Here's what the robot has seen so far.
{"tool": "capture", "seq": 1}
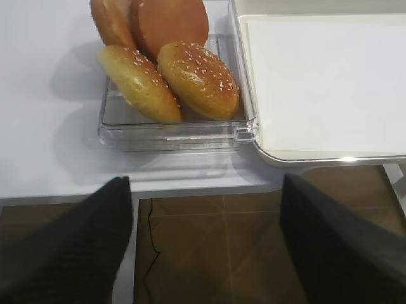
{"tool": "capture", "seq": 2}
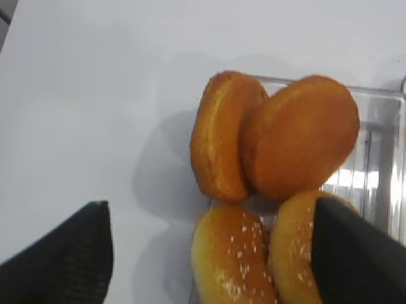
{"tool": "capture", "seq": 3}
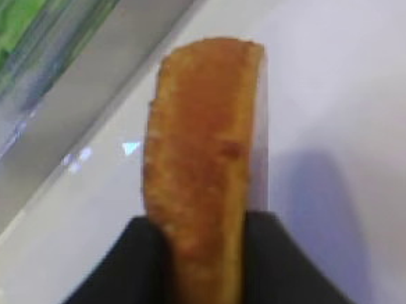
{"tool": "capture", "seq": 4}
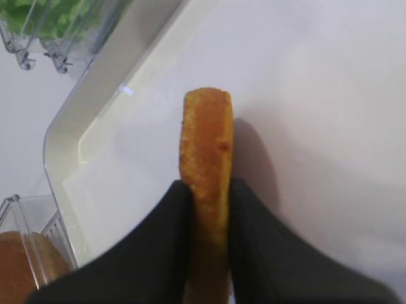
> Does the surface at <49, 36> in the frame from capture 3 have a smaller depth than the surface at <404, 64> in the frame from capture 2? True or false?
True
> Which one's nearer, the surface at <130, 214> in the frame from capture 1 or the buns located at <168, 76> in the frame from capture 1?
surface at <130, 214> in the frame from capture 1
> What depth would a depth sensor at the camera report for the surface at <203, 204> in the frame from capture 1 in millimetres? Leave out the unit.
1093
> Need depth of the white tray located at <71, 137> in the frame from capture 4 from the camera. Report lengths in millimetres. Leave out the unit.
280
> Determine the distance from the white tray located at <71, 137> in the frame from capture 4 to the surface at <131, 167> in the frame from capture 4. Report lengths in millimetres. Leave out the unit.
70
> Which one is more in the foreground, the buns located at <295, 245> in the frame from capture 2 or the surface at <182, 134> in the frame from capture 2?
buns located at <295, 245> in the frame from capture 2
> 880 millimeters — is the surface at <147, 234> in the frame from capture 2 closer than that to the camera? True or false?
True
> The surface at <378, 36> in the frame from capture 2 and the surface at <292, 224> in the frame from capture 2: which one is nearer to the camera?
surface at <292, 224> in the frame from capture 2
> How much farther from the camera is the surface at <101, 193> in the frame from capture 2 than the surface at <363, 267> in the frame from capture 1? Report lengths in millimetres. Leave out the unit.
303
